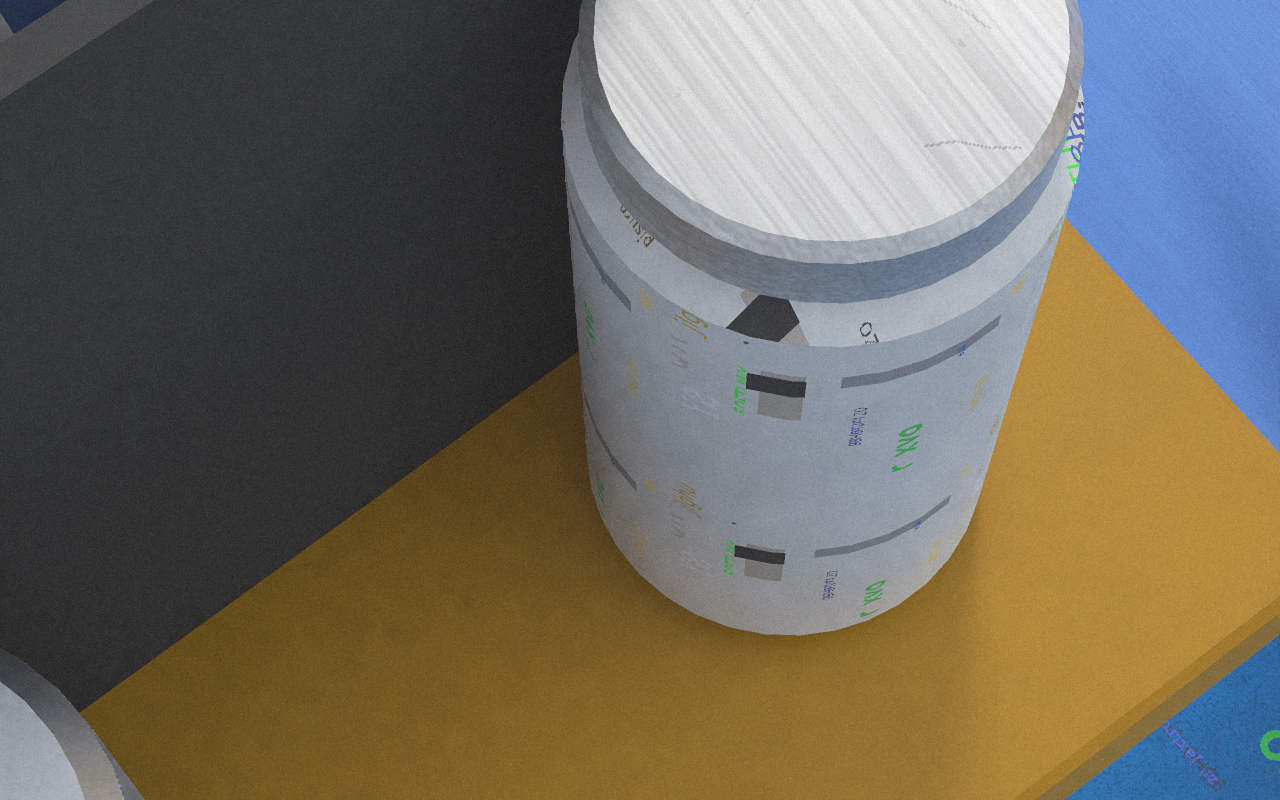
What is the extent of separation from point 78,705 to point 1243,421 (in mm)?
204

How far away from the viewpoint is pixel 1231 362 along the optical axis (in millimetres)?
1227

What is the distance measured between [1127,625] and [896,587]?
0.142 feet

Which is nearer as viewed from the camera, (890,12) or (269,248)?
(890,12)

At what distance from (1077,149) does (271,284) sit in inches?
4.39

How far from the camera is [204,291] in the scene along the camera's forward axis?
351 mm

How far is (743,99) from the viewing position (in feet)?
1.038

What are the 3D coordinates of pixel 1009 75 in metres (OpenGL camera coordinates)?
(0.045, 0.039, -0.317)

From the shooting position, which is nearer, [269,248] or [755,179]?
[755,179]

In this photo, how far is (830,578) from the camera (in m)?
0.408

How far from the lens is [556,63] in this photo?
36.8cm

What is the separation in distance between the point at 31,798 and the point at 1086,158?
38.24 inches

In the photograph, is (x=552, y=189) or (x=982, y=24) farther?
(x=552, y=189)

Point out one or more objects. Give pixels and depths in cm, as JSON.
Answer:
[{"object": "jar", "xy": [808, 282], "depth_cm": 31.5}]

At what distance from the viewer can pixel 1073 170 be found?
33.4 centimetres

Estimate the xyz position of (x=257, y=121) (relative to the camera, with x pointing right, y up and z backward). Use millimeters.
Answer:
(-48, 35, -326)

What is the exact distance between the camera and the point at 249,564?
43.5 cm

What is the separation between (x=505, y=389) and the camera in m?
0.451
